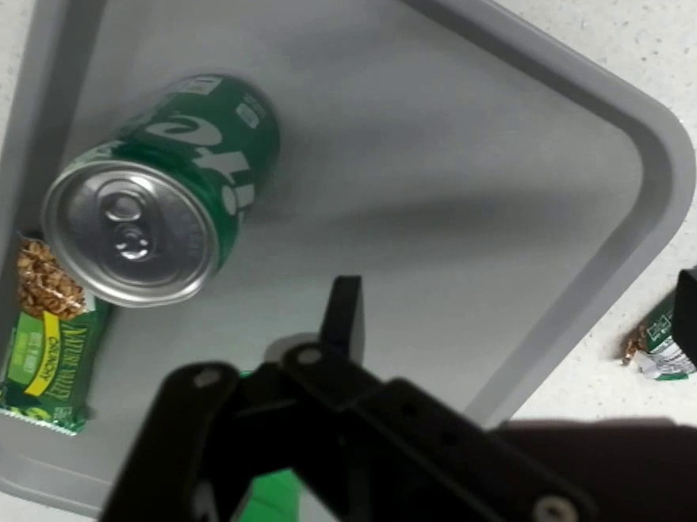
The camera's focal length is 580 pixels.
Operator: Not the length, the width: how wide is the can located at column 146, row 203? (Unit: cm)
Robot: roughly 5.6 cm
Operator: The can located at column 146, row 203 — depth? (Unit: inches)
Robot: 7.1 in.
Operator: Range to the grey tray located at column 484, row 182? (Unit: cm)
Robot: That's 29.4 cm.
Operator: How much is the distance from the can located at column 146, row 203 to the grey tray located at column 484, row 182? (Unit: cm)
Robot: They're about 16.7 cm apart.
